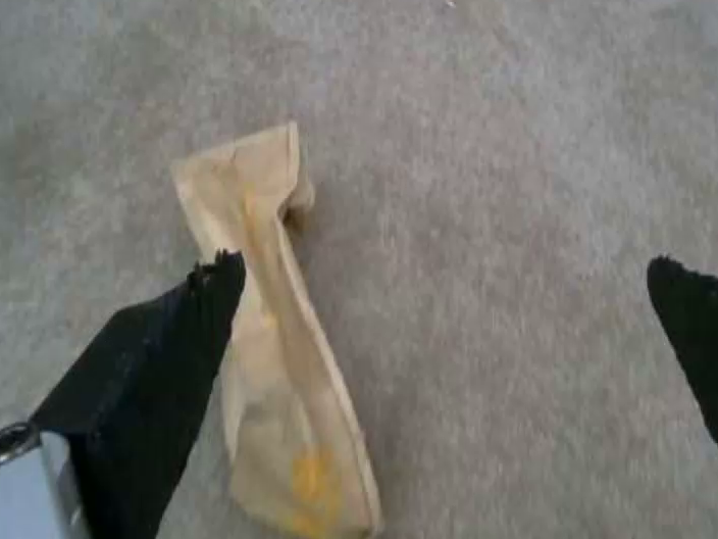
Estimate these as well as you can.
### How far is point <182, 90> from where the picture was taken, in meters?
0.402

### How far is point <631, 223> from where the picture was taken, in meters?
0.347

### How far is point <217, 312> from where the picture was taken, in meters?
0.114

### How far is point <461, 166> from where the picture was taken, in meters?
0.371

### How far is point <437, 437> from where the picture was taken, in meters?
0.274

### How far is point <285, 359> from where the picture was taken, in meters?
0.221

